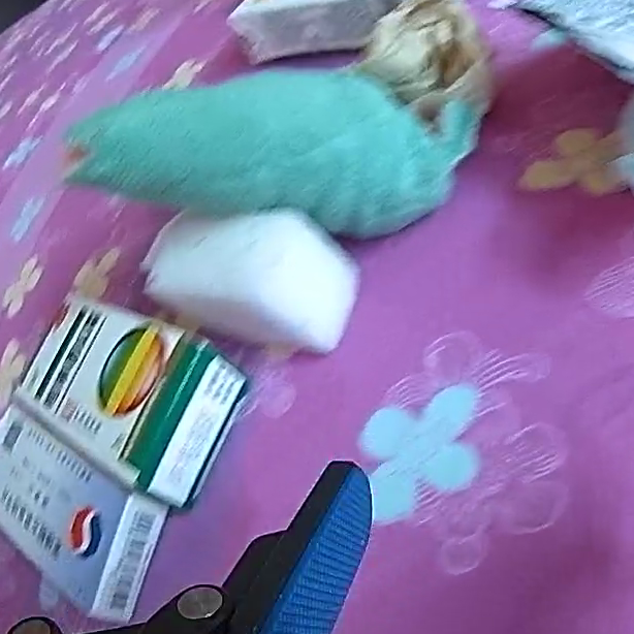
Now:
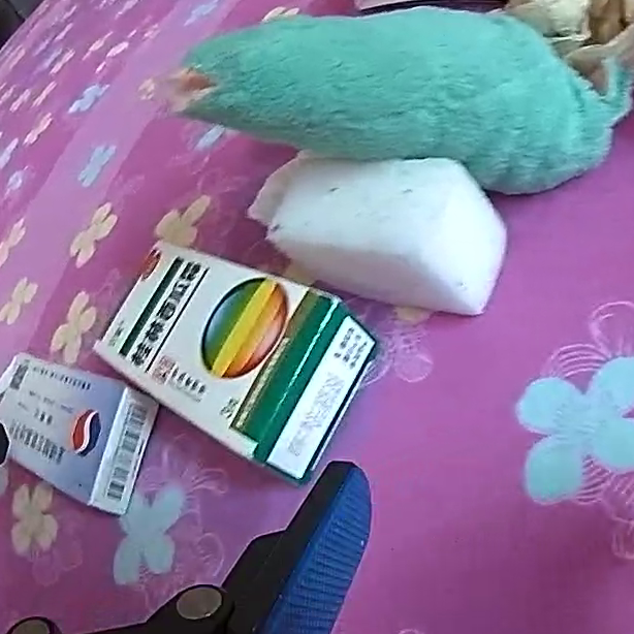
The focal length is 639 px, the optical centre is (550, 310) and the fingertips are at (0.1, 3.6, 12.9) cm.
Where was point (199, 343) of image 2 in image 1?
[96, 385]
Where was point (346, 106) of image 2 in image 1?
[197, 168]
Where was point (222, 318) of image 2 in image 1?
[114, 362]
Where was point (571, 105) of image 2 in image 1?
[405, 152]
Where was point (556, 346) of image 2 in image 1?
[397, 377]
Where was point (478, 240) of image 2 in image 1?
[323, 282]
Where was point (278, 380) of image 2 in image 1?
[155, 416]
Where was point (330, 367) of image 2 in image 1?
[202, 403]
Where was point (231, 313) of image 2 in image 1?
[121, 358]
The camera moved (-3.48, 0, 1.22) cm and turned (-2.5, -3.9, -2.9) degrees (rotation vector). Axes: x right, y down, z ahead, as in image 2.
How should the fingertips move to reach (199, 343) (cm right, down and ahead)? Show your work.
In image 1: (96, 385)
Lens distortion: too large to triangulate
Estimated depth: about 17.3 cm
Right of the camera: about -10.7 cm
Down from the camera: about 1.0 cm
Offset = (right, down, depth) - fingertips = (-10.7, 1.0, 17.3) - (0.1, 3.6, 12.9) = (-10.8, -2.6, 4.4) cm
Between the fingers? no
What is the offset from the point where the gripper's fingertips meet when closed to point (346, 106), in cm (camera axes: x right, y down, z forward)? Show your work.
In image 1: (197, 168)
Lens distortion: too large to triangulate
Estimated depth: about 14.8 cm
Right of the camera: about -5.1 cm
Down from the camera: about -5.1 cm
Offset = (right, down, depth) - fingertips = (-5.1, -5.1, 14.8) - (0.1, 3.6, 12.9) = (-5.2, -8.7, 1.9) cm
Between the fingers? no
